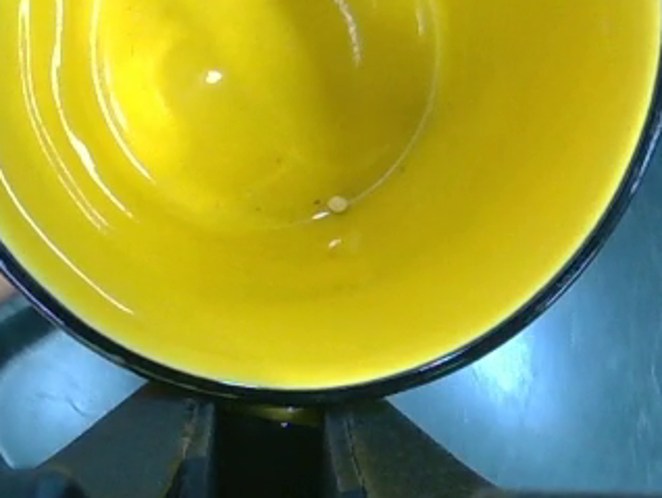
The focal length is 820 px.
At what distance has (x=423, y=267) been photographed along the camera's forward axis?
0.11 meters

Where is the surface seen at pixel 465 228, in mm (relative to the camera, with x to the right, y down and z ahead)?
(18, -3, 111)

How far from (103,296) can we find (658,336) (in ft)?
0.78

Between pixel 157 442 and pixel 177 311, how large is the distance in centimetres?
2.0

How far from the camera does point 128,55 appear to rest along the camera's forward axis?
117mm

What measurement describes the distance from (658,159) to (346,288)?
0.21 metres

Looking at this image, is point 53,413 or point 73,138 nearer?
point 73,138

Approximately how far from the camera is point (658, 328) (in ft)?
0.94

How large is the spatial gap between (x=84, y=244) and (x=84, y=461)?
3.0cm

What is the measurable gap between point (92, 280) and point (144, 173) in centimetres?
2.7

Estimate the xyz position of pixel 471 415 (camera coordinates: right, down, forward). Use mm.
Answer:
(46, 55, 275)

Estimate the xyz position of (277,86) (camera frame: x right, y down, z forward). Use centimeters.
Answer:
(-0.8, -2.5, 12.3)

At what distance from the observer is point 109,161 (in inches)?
4.53

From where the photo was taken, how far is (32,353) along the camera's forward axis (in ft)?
0.80

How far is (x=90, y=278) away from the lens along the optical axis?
9.7 cm

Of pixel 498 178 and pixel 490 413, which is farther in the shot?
pixel 490 413

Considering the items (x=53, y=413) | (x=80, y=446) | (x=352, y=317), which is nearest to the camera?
(x=80, y=446)

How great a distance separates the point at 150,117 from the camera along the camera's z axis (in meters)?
0.12

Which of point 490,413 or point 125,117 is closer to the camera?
point 125,117

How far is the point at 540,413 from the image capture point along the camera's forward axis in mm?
279

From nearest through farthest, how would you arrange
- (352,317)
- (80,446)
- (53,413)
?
(80,446) → (352,317) → (53,413)

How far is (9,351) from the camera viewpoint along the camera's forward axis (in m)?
0.24
